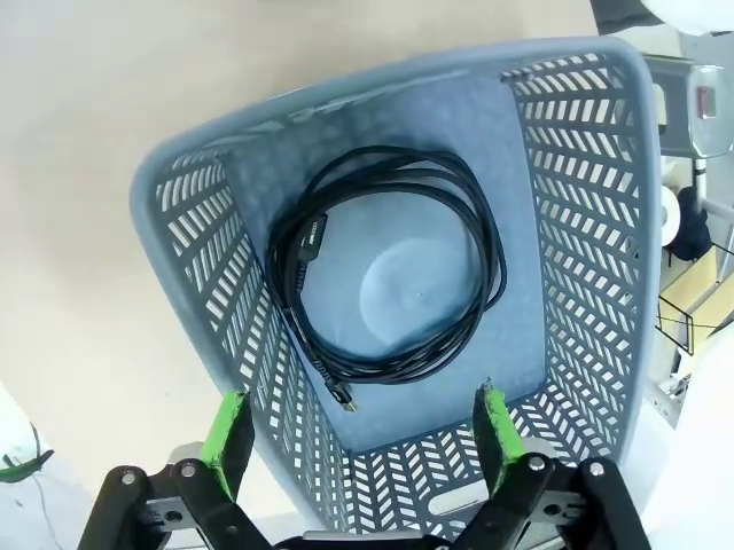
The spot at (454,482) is 6 cm above the tabletop.
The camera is 27 cm above the tabletop.
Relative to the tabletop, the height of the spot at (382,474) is 3 cm.
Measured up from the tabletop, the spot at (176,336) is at 0 cm.
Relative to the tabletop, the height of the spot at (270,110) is 12 cm.
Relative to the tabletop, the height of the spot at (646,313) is 12 cm.
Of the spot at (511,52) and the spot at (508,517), the spot at (508,517) is higher.
